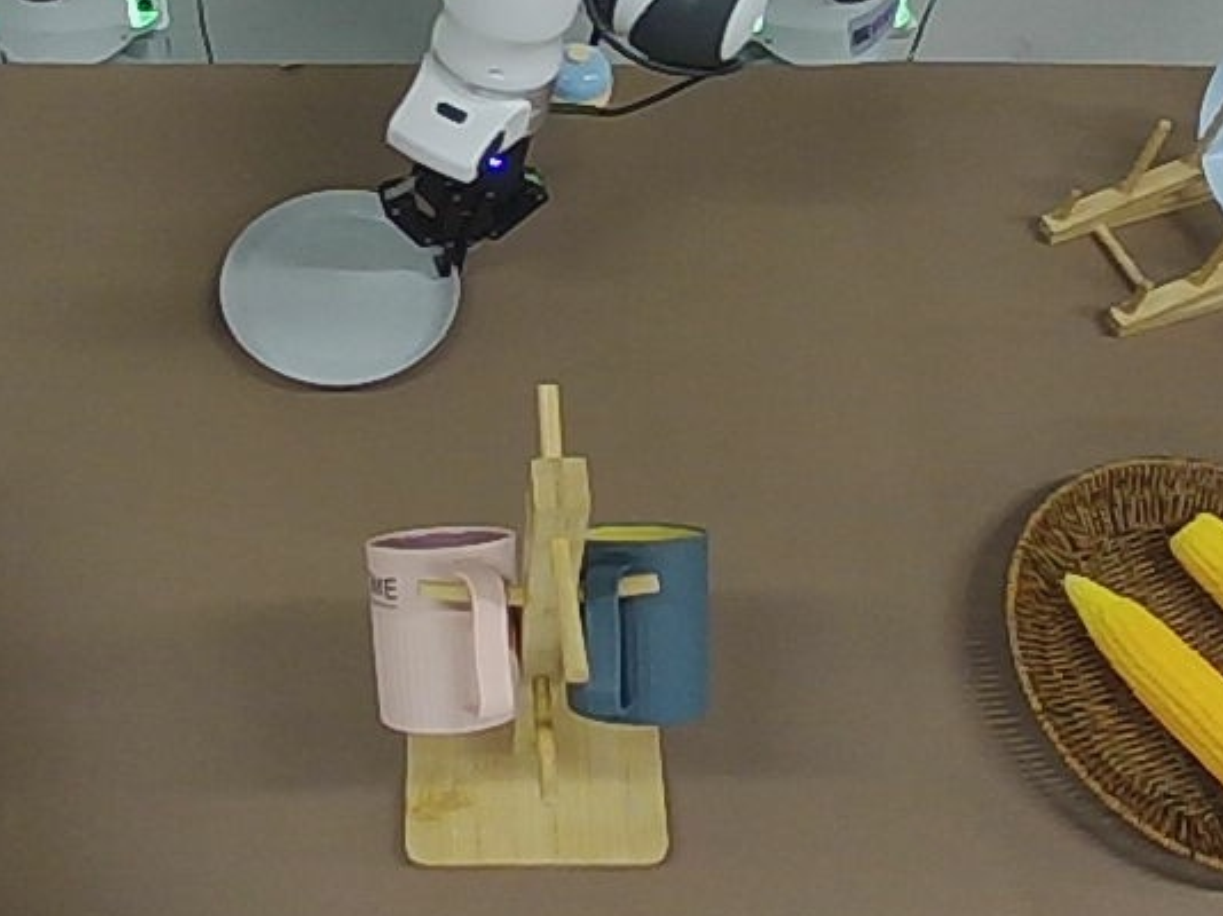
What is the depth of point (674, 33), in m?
0.882
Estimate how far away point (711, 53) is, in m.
0.898
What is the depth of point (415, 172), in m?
1.019
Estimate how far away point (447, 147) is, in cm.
90.3
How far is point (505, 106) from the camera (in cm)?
91.6
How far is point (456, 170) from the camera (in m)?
0.905
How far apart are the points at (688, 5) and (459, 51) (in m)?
0.147
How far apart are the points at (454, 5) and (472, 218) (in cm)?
20.9
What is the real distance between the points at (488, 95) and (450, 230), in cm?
16.1
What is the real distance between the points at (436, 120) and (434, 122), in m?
0.002
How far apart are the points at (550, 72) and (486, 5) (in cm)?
7.9
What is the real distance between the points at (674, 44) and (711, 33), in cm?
2.4
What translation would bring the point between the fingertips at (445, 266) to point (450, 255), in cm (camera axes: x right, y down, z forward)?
0.4, -0.8, -2.6
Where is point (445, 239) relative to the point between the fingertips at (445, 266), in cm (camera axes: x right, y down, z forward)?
0.1, -1.9, -4.8
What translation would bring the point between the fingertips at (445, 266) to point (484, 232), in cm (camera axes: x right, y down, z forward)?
3.0, -2.5, -4.0
